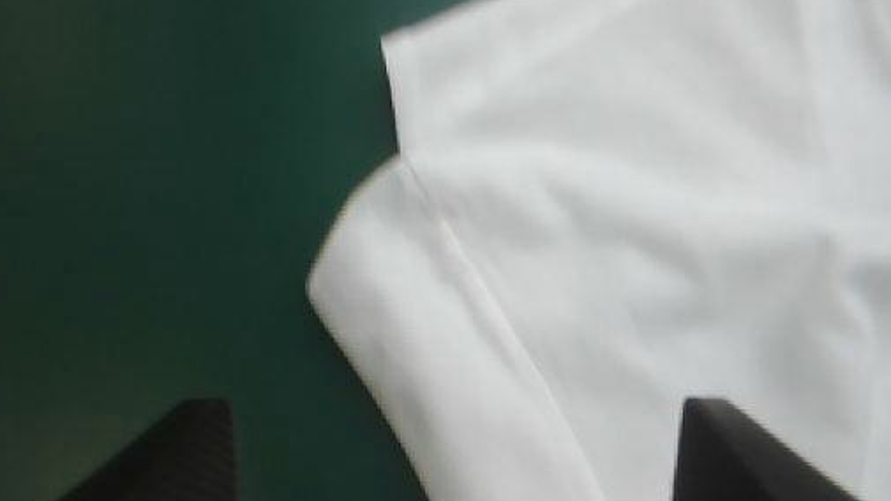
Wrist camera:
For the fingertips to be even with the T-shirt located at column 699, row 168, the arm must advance 17.7 centimeters.
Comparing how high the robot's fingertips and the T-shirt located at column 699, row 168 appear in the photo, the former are lower.
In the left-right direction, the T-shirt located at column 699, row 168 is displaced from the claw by 8.2 centimeters to the right.
